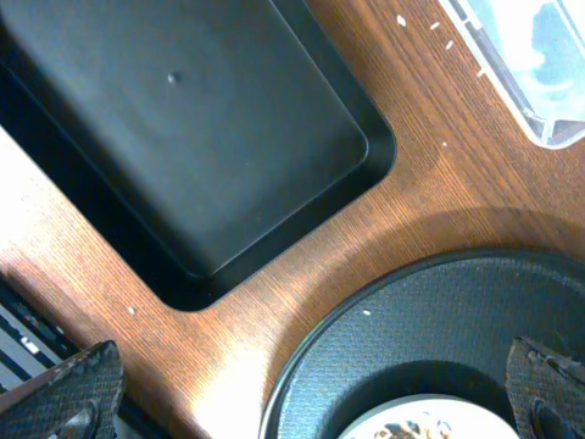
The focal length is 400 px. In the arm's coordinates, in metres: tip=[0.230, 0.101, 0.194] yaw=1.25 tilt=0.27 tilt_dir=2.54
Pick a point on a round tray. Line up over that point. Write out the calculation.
Round tray: at (416, 337)
Going straight down, the gripper lands at: (296, 212)
Gap right in the picture ≈ 0.099 m
Gap up in the picture ≈ -0.106 m
Picture right, in the arm's axes = (cos(yaw), sin(yaw)) = (cos(1.25), sin(1.25)) = (0.315, 0.949)
Picture up, in the arm's axes = (-sin(yaw), cos(yaw)) = (-0.949, 0.315)
Move = gap right * picture right + gap up * picture up = 0.099 * (0.315, 0.949) + (-0.106) * (-0.949, 0.315) = (0.132, 0.061) m
Goal = tip + move = (0.230, 0.101) + (0.132, 0.061) = (0.362, 0.162) m
Distance to move = sqrt(0.132^2 + 0.061^2) = 0.145 m
Lined up to begin with (within 0.02 m)? 0.145 >= 0.02, so no
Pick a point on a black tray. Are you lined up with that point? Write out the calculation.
Black tray: at (185, 105)
Going straight down, the gripper lands at: (296, 212)
Gap right in the picture ≈ -0.077 m
Gap up in the picture ≈ 0.077 m
Picture right, in the arm's axes = (cos(yaw), sin(yaw)) = (cos(1.25), sin(1.25)) = (0.315, 0.949)
Picture up, in the arm's axes = (-sin(yaw), cos(yaw)) = (-0.949, 0.315)
Move = gap right * picture right + gap up * picture up = -0.077 * (0.315, 0.949) + 0.077 * (-0.949, 0.315) = (-0.097, -0.049) m
Goal = tip + move = (0.230, 0.101) + (-0.097, -0.049) = (0.133, 0.052) m
Distance to move = sqrt((-0.097)^2 + (-0.049)^2) = 0.109 m
Lined up (within 0.02 m)? 0.109 >= 0.02, so no
